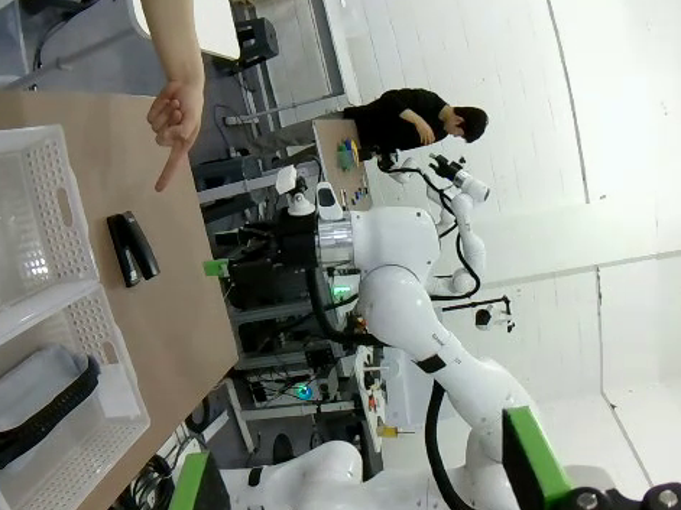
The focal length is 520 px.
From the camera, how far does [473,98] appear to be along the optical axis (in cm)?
337.2

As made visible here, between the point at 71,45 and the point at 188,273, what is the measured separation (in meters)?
1.44

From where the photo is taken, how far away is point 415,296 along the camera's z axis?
0.74 meters

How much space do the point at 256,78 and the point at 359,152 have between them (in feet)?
4.14

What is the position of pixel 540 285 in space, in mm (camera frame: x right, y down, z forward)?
(1424, 201, 3557)

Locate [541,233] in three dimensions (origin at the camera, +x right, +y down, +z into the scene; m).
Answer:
(1.398, -0.166, 3.476)

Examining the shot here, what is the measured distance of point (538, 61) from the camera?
320.6cm

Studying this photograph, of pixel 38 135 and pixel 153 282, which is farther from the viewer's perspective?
pixel 153 282

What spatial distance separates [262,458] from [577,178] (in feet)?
8.88

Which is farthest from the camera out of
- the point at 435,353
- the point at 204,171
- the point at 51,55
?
the point at 204,171

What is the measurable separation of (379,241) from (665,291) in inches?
136.66

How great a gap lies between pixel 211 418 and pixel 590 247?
8.979 feet

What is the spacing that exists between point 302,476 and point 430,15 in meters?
3.22

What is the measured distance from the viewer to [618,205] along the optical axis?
3.30 m

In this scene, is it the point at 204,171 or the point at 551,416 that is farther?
the point at 551,416

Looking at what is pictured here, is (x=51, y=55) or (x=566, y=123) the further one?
(x=566, y=123)

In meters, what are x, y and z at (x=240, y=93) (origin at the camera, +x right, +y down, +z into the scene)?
(-0.687, -1.132, 3.493)

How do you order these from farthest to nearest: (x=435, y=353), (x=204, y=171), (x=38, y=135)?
(x=204, y=171)
(x=435, y=353)
(x=38, y=135)

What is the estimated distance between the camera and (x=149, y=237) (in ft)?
2.87

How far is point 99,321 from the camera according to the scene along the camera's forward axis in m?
0.65

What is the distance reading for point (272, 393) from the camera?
2646 mm

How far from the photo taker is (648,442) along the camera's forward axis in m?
2.92

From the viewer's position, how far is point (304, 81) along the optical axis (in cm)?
366.9
